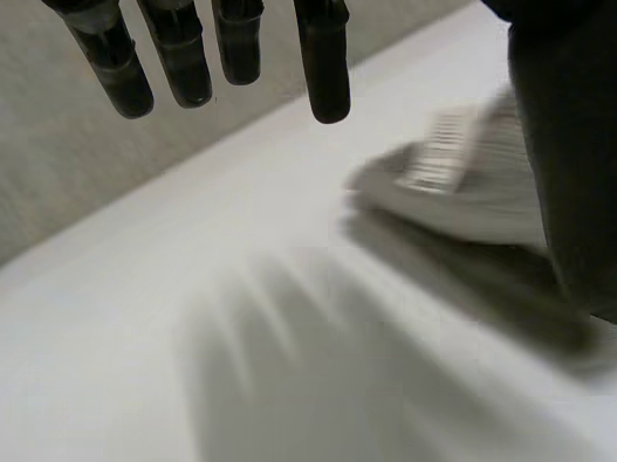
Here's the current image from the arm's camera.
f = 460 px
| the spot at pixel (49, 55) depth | 0.555 m. |
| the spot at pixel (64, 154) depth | 0.593 m. |
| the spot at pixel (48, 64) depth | 0.557 m. |
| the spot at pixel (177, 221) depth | 0.472 m. |
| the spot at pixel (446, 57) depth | 0.550 m. |
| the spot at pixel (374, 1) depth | 0.677 m. |
